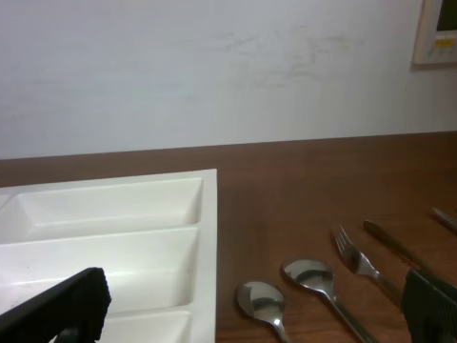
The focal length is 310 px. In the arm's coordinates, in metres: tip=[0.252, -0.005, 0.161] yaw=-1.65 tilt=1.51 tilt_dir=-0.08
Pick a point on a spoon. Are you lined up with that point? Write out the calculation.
Spoon: pixel (259, 296)
Spot straight below the gripper: below the picture
Error right in the picture: about -0.001 m
Error up in the picture: about 0.137 m
Picture right, in the arm's axes = (cos(yaw), sin(yaw)) = (cos(-1.65), sin(-1.65)) = (-0.079, -0.997)
Picture up, in the arm's axes = (-sin(yaw), cos(yaw)) = (0.997, -0.079)
Move = error right * picture right + error up * picture up = -0.001 * (-0.079, -0.997) + 0.137 * (0.997, -0.079) = (0.137, -0.010) m
New position = tip + move = (0.252, -0.005) + (0.137, -0.010) = (0.389, -0.015) m
Length of the move = sqrt(0.137^2 + (-0.010)^2) = 0.137 m
Lined up (within 0.02 m)? 0.137 >= 0.02, so no
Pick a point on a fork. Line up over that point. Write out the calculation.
Fork: pixel (354, 258)
Spot straight below the gripper: below the picture
Error right in the picture: about 0.102 m
Error up in the picture: about 0.181 m
Picture right, in the arm's axes = (cos(yaw), sin(yaw)) = (cos(-1.65), sin(-1.65)) = (-0.079, -0.997)
Picture up, in the arm's axes = (-sin(yaw), cos(yaw)) = (0.997, -0.079)
Move = error right * picture right + error up * picture up = 0.102 * (-0.079, -0.997) + 0.181 * (0.997, -0.079) = (0.172, -0.116) m
New position = tip + move = (0.252, -0.005) + (0.172, -0.116) = (0.424, -0.121) m
Length of the move = sqrt(0.172^2 + (-0.116)^2) = 0.207 m
Lined up already (within 0.02 m)? 0.207 >= 0.02, so no
